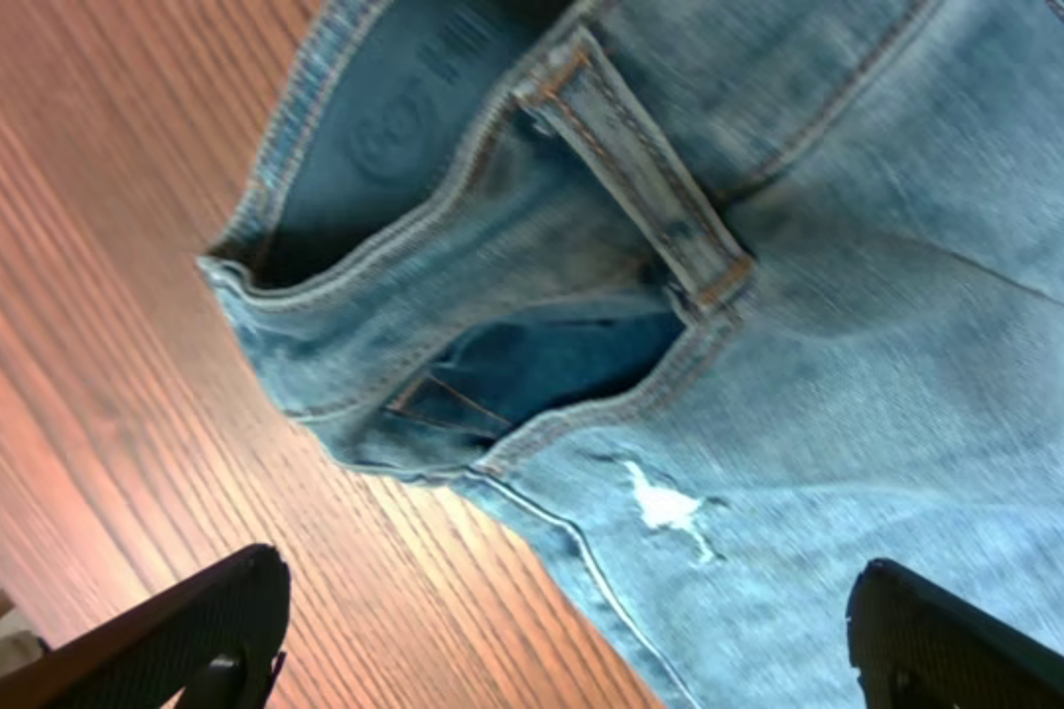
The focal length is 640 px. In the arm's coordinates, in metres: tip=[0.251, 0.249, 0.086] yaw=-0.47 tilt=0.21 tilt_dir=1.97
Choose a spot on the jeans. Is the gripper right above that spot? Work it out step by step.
Jeans: pixel (552, 337)
Where the gripper would land: (615, 404)
Error right in the image ≈ -0.016 m
Error up in the image ≈ 0.018 m
Image right, in the arm's axes = (cos(yaw), sin(yaw)) = (cos(-0.47), sin(-0.47)) = (0.892, -0.453)
Image up, in the arm's axes = (-sin(yaw), cos(yaw)) = (0.453, 0.892)
Move = error right · image right + error up · image up = -0.016 · (0.892, -0.453) + 0.018 · (0.453, 0.892) = (-0.006, 0.023) m
Target = tip + move = (0.251, 0.249) + (-0.006, 0.023) = (0.245, 0.272) m
Distance to move = √((-0.006)² + 0.023²) = 0.024 m
Lined up (within 0.02 m)? 0.024 ≥ 0.02, so no
